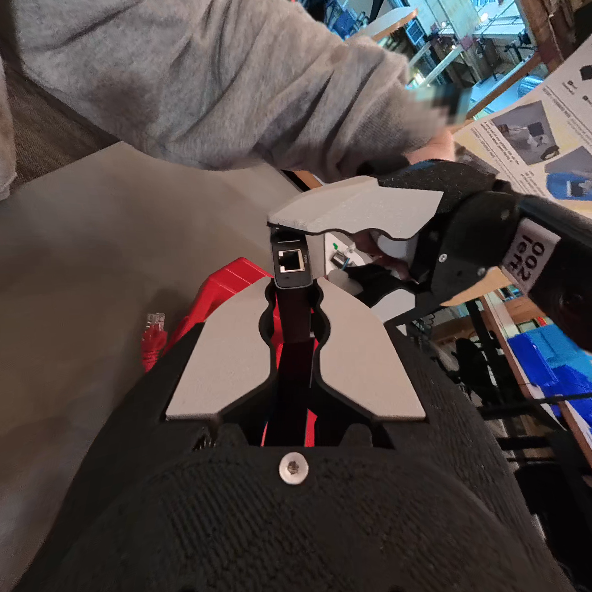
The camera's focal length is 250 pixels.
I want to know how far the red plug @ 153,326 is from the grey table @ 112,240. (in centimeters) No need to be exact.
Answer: 18 centimeters
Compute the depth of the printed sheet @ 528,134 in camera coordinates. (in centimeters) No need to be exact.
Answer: 46 centimeters
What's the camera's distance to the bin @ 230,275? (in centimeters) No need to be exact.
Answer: 30 centimeters
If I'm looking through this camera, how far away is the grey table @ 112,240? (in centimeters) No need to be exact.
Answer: 30 centimeters
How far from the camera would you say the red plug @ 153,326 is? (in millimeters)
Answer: 191 millimeters
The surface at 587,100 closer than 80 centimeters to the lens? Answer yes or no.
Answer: yes
